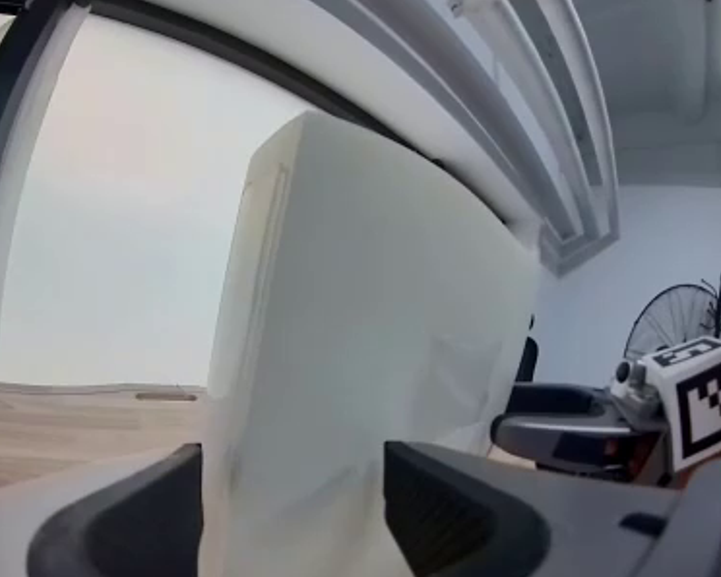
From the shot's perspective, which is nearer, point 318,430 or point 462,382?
point 318,430

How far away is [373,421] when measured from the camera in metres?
0.094

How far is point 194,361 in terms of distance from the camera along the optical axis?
2.754 feet

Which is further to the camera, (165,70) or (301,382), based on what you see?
(165,70)

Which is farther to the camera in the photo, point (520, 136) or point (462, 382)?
point (520, 136)

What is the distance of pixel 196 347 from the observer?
84.1 centimetres

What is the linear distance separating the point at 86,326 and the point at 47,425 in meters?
0.518

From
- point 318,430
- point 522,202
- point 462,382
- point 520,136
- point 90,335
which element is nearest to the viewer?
point 318,430

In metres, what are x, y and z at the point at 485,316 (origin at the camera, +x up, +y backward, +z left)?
(-0.012, -0.132, -0.057)

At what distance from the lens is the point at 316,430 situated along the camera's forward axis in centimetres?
8.0

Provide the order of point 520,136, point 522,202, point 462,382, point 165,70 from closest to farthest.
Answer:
1. point 462,382
2. point 165,70
3. point 520,136
4. point 522,202

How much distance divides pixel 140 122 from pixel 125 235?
0.350 metres

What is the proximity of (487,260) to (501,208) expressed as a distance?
2.063 meters

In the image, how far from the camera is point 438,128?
3.934 feet

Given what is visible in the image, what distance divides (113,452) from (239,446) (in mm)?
380

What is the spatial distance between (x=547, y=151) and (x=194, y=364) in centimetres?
204.0

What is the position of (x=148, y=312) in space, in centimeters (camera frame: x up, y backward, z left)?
(-7.0, -72.9, 62.9)

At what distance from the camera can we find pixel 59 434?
23.3 centimetres

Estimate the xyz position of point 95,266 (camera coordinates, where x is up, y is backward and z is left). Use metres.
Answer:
(0.072, -0.616, 0.733)

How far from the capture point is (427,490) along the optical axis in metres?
0.067

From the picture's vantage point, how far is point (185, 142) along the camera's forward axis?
75.2cm

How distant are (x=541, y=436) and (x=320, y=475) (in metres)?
0.158

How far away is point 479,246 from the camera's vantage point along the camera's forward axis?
4.84 inches
